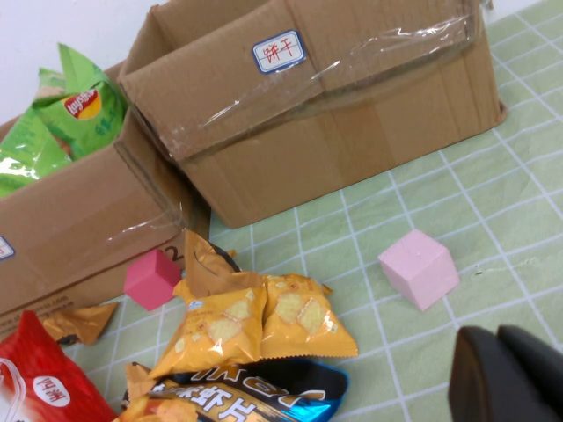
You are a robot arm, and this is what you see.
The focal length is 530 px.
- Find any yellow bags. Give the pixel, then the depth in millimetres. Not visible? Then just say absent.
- [259, 321], 366 millimetres
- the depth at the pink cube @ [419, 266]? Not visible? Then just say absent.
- ~365 millimetres
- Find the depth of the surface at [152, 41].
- ~527 millimetres
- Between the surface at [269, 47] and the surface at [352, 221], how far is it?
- ~167 millimetres
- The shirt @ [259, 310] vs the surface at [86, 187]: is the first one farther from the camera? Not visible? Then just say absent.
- absent
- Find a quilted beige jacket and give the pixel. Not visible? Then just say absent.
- absent
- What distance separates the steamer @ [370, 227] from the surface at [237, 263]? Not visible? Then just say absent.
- absent
